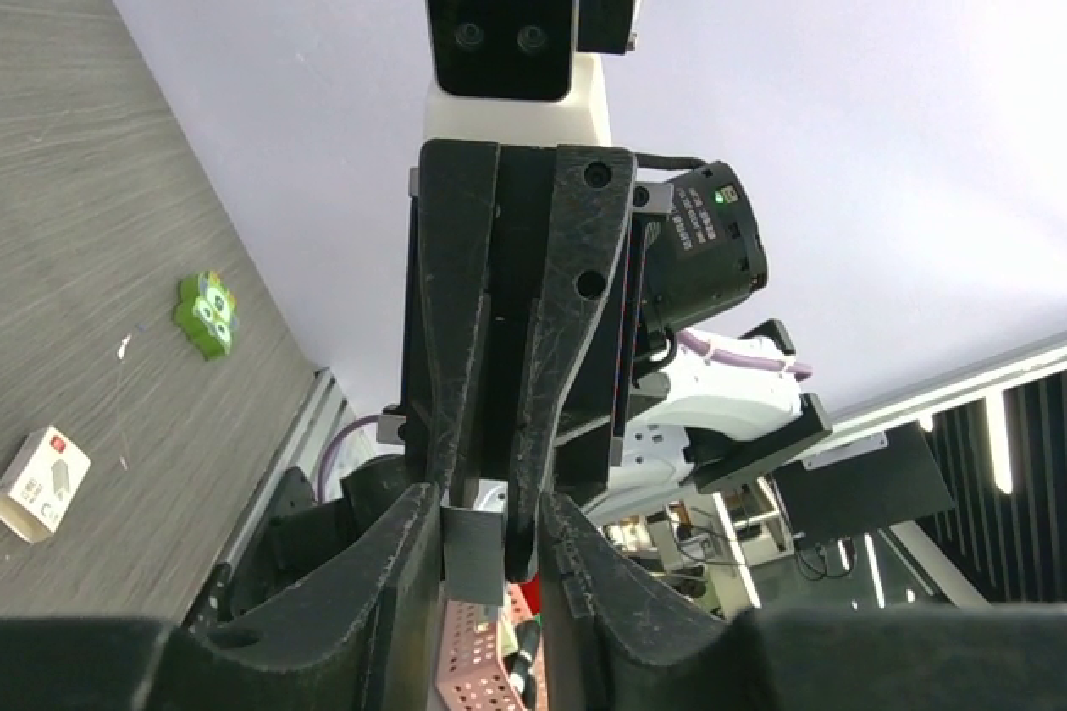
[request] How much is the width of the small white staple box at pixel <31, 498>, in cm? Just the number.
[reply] 3.2
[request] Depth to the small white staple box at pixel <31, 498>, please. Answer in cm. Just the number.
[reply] 35.1
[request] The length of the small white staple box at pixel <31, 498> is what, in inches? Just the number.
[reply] 2.1
